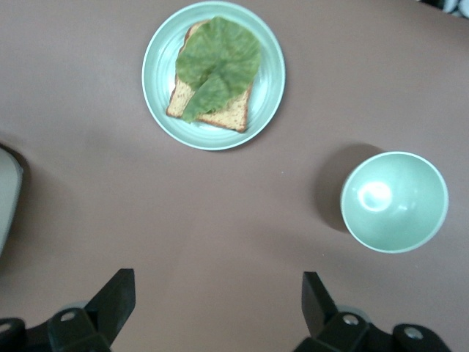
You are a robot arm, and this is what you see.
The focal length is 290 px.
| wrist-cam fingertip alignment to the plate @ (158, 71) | Left by 10.2 centimetres / up by 19.4 centimetres |
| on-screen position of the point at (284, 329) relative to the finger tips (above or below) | Below |
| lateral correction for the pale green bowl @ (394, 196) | Right |
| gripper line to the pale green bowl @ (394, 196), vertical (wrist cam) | Up by 1.6 centimetres |
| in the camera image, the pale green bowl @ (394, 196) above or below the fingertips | Above |
